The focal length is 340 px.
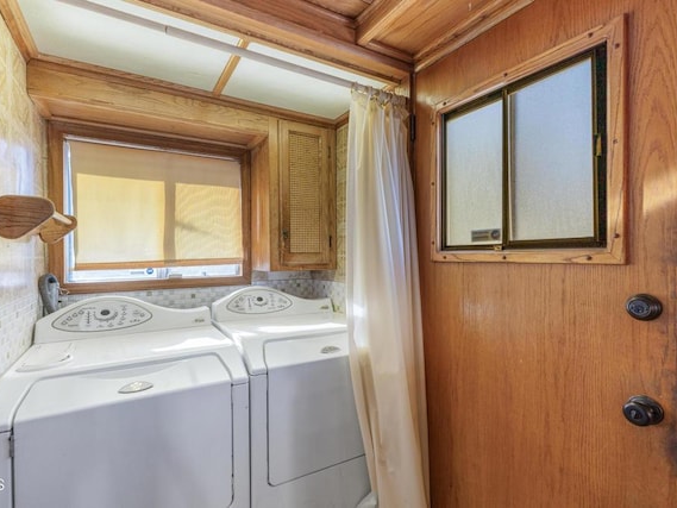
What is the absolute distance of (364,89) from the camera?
1.48 metres

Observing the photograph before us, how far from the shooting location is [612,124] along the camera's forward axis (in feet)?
3.04

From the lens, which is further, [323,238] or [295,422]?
[323,238]

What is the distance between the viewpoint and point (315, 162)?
88.1 inches

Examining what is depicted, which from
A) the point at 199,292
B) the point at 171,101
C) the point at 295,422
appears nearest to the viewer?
the point at 295,422

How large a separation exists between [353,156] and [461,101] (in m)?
0.48

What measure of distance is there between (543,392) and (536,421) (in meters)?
0.11

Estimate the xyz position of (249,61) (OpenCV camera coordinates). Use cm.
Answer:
(-40, -87, 154)

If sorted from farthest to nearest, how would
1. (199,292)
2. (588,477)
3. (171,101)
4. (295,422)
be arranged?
(199,292) > (171,101) > (295,422) > (588,477)

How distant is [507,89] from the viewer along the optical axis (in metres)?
1.20

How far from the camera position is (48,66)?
1501 millimetres

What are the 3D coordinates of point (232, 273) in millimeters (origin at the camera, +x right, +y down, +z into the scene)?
(-732, 131, 2350)

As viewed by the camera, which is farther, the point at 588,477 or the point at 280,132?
the point at 280,132

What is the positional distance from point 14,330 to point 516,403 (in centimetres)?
186

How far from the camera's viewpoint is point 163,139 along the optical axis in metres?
2.08

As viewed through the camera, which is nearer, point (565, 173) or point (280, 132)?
point (565, 173)

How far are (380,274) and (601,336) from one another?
2.50 ft

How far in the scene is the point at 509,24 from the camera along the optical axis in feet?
3.85

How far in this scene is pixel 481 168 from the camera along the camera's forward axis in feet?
4.25

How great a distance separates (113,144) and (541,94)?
2134 millimetres

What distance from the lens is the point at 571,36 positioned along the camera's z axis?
3.33 ft

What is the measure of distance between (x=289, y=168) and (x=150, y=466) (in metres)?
1.63

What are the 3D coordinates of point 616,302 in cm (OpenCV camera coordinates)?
(75, 13, 93)
